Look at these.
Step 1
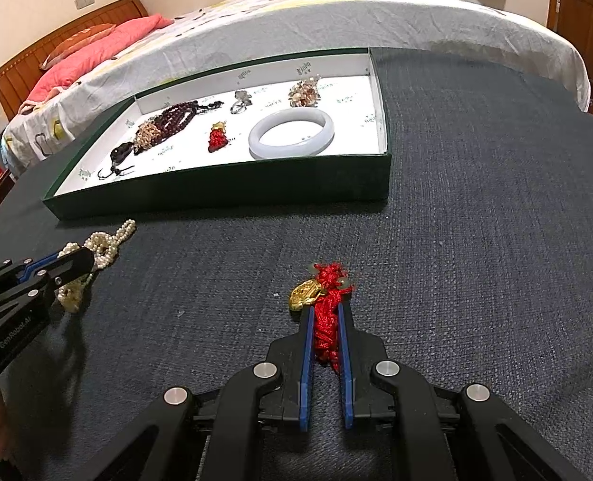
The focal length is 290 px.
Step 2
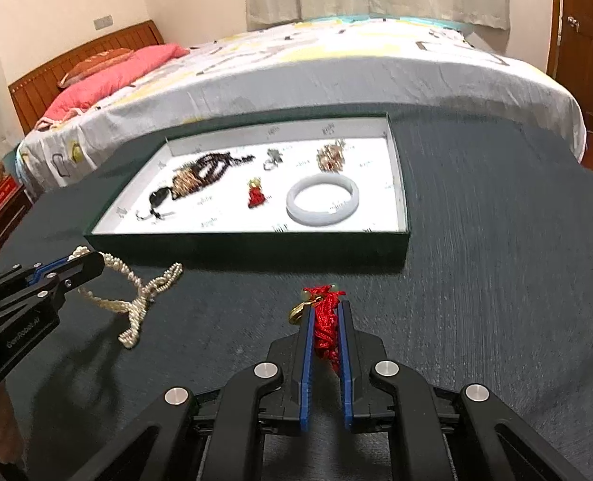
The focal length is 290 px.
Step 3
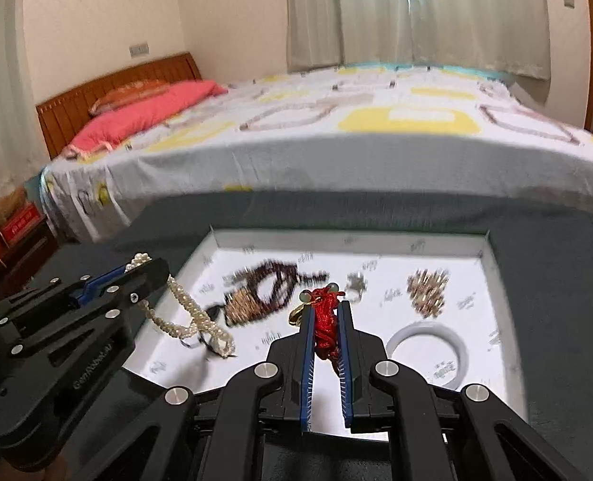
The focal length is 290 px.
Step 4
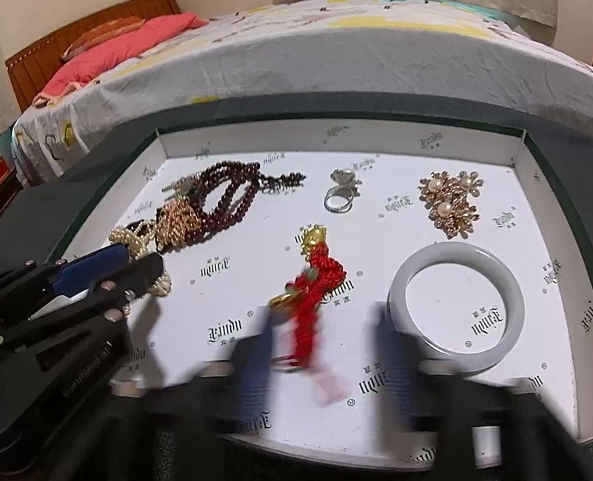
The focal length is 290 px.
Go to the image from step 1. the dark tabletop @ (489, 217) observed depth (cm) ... 14.5
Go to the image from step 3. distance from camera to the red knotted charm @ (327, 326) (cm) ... 11.4
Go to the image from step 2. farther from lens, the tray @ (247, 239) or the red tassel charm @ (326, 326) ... tray
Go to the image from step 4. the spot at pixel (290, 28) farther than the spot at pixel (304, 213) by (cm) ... 21.4
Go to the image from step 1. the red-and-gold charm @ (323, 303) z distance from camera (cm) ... 12.6
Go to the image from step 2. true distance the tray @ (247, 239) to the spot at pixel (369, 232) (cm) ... 8.8
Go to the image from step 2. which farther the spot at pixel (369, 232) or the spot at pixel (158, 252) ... spot at pixel (158, 252)
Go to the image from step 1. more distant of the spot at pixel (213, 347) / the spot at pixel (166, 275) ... spot at pixel (166, 275)
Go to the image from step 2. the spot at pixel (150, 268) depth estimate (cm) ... 25.5
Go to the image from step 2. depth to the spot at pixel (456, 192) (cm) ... 25.7
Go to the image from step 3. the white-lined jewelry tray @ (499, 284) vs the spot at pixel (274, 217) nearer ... white-lined jewelry tray @ (499, 284)
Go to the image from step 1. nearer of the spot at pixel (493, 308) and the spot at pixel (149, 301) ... spot at pixel (493, 308)
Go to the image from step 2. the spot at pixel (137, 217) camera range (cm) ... 31.9
